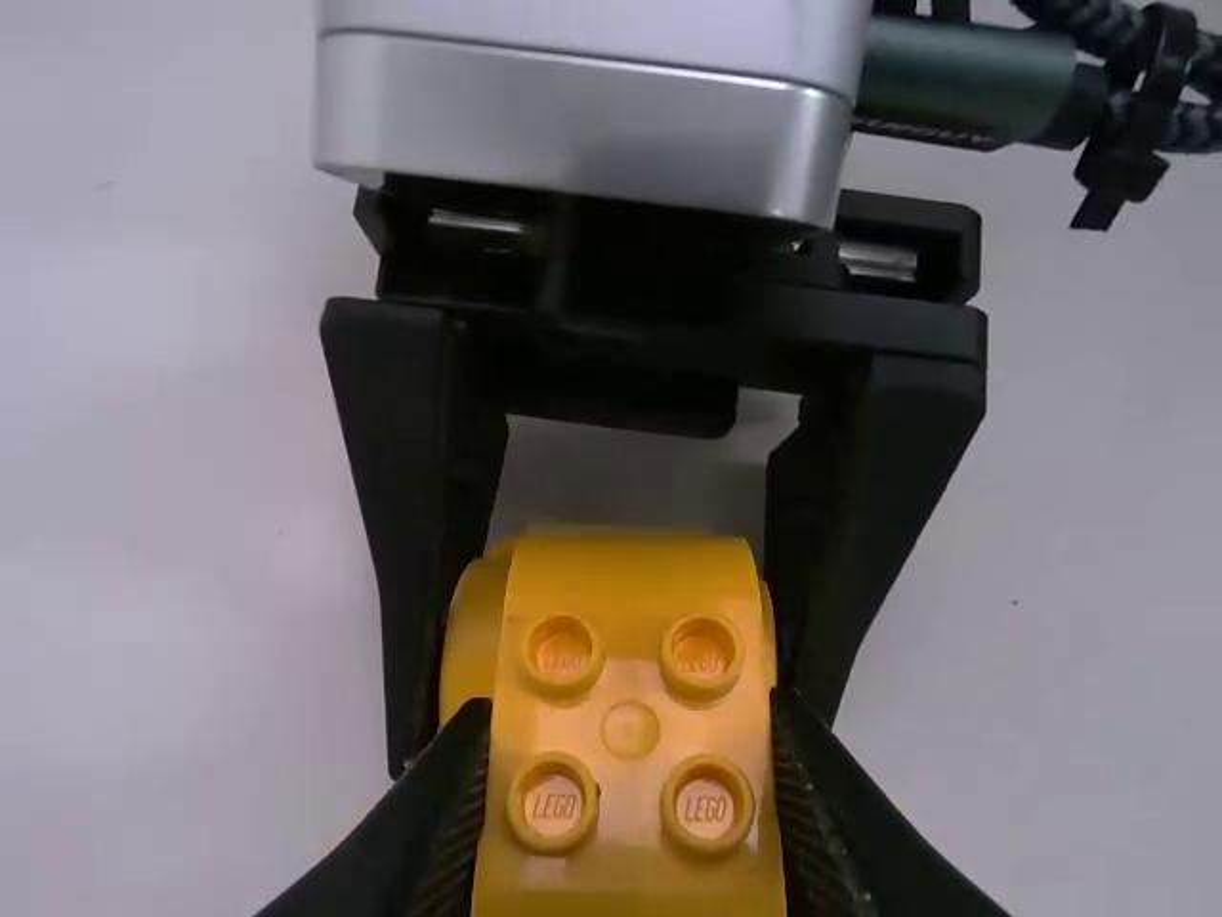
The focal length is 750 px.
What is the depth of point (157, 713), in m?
0.146
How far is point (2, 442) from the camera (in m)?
0.183
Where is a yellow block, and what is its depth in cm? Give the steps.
Position in the image: (621, 648)
Endpoints: (493, 723), (768, 723)
Size in the image = 768 - 493 = 275 px
Physical size: about 3.1 cm
Distance = focal length * physical size / size in the image = 750 * 3.1 / 275 = 8.5 cm
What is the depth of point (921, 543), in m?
0.171
